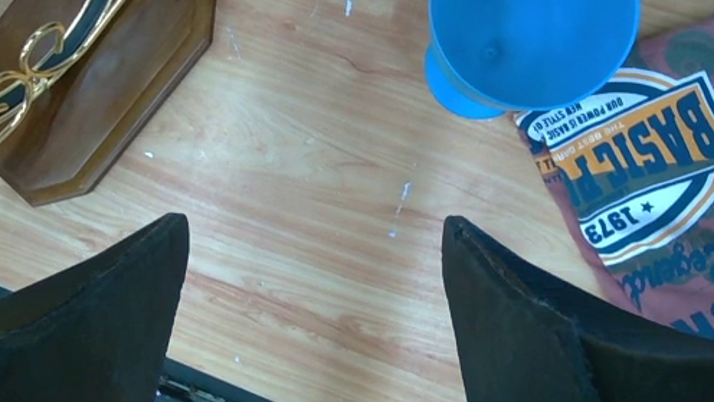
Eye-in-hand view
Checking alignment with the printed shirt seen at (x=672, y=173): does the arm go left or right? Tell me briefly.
Right.

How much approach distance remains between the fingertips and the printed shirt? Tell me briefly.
The printed shirt is 13.7 cm ahead.

